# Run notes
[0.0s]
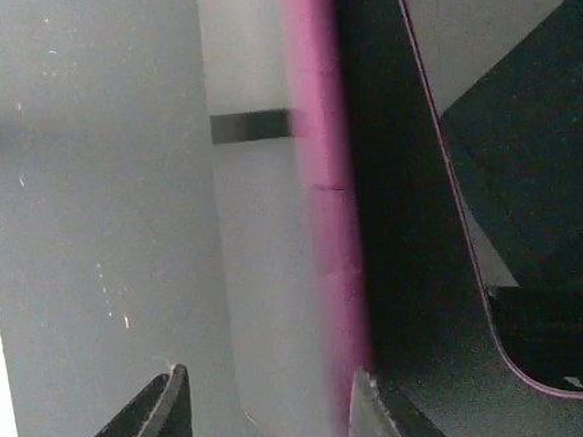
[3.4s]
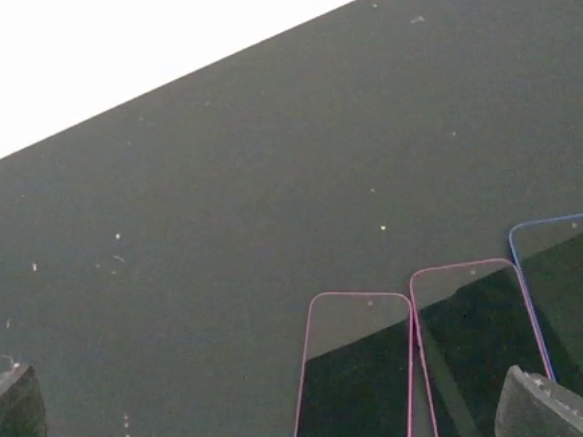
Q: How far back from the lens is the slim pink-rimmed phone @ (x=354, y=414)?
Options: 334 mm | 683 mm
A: 334 mm
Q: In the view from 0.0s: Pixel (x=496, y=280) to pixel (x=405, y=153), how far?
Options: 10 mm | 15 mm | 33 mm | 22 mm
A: 33 mm
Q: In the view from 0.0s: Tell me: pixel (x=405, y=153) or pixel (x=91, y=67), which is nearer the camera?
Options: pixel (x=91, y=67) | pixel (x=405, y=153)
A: pixel (x=405, y=153)
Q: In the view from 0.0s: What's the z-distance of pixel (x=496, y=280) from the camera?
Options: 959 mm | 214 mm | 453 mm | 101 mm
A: 101 mm
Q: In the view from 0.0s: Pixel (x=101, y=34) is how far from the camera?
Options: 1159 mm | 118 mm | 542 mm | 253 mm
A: 253 mm
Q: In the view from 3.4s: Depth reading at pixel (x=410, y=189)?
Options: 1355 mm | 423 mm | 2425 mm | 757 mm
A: 423 mm
